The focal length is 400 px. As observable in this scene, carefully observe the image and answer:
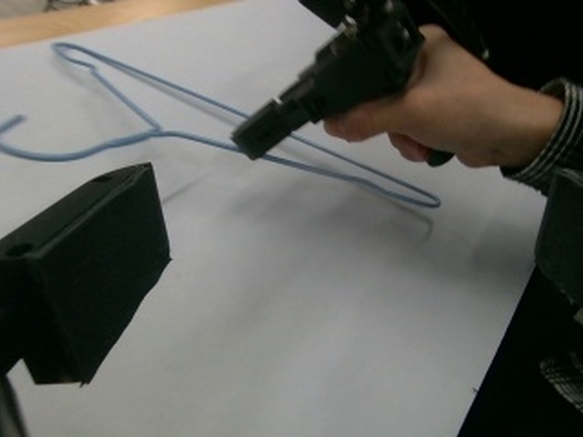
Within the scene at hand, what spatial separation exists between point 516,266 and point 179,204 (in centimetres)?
28.2

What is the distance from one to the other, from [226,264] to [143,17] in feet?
1.408

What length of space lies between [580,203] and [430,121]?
0.551ft

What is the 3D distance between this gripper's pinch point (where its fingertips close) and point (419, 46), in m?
0.159

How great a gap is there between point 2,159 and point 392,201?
30.9 centimetres

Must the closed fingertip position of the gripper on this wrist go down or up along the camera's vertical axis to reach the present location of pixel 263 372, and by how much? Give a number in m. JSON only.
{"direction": "down", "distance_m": 0.094}

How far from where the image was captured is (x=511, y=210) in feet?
1.220

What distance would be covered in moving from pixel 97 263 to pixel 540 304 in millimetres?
333

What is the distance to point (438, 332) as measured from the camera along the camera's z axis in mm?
267

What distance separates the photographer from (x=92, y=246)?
0.230 ft

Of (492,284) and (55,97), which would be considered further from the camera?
(55,97)

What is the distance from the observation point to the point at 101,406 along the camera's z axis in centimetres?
20.9

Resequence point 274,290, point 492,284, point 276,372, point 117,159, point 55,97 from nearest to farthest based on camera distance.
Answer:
point 276,372 < point 274,290 < point 492,284 < point 117,159 < point 55,97

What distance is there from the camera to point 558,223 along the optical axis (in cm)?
8.0

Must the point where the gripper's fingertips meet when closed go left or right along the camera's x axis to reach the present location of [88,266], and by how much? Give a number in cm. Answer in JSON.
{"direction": "left", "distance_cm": 4.9}

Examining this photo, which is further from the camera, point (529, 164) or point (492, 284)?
point (492, 284)

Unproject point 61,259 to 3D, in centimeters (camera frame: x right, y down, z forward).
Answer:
(-3.5, 0.6, 6.4)

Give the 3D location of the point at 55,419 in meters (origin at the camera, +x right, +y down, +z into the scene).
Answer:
(-0.114, 0.098, 0.203)

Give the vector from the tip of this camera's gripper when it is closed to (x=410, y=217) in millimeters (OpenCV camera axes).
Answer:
(90, 4, 234)

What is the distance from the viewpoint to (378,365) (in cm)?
24.5

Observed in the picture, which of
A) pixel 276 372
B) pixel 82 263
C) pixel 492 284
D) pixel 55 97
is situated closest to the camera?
pixel 82 263

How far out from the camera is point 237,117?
399 mm

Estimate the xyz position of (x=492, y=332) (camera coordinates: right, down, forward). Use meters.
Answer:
(0.146, 0.083, 0.273)

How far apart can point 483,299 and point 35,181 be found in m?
0.345

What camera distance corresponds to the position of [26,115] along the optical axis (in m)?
0.351

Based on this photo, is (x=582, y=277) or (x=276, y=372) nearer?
(x=582, y=277)

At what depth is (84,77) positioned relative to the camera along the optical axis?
15.84 inches
